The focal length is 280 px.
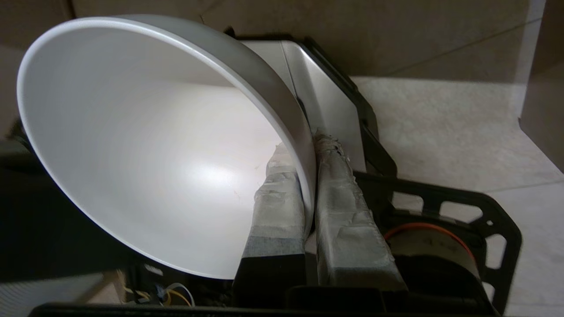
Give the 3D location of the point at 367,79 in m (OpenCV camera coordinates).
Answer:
(0.197, -0.190, 0.670)

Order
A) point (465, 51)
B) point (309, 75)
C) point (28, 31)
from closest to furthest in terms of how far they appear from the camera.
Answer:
point (309, 75), point (465, 51), point (28, 31)

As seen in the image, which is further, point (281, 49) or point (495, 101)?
point (495, 101)

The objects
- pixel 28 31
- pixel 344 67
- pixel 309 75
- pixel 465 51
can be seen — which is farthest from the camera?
pixel 28 31

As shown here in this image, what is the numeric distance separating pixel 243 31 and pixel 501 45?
58.3cm

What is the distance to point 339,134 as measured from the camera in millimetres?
509

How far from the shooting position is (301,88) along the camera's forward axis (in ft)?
1.60

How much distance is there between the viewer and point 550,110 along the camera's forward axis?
422mm

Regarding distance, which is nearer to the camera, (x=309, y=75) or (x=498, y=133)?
(x=309, y=75)

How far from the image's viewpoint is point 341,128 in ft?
1.65

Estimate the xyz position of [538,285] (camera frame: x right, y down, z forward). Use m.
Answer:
(0.628, 0.309, 0.694)

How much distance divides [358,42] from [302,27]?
0.14 meters

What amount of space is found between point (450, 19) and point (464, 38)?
4.7 cm

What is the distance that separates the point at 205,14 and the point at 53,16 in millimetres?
563

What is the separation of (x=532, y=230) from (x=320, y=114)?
1.921ft

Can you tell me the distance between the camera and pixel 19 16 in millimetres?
854

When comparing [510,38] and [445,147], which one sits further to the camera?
[445,147]

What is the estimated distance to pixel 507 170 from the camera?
62.1 centimetres

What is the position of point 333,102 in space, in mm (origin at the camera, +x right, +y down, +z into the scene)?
(85, -97, 486)

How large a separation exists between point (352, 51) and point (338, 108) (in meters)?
0.24

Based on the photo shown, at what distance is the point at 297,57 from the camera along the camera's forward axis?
18.63 inches

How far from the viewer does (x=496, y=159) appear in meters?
0.62

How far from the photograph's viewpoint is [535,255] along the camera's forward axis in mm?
669
